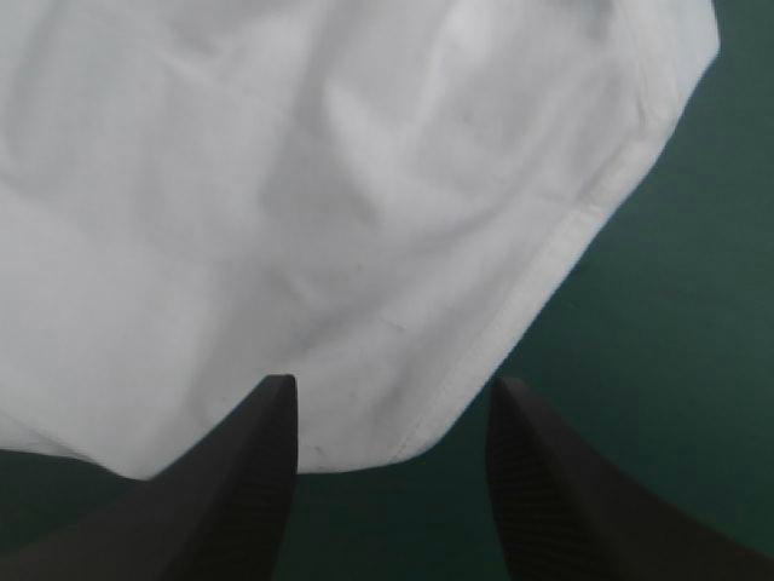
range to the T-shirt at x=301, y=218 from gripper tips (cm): 7.4
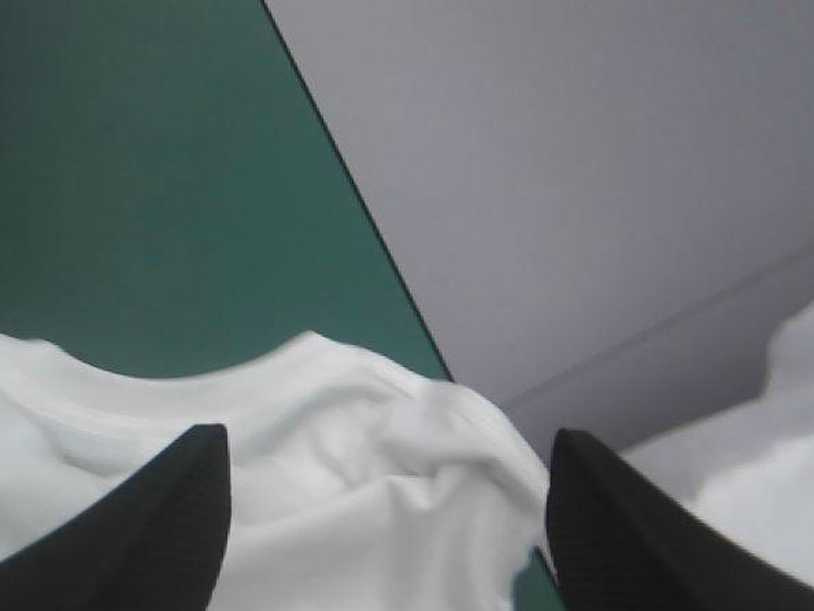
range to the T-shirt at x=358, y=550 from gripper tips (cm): 19.4
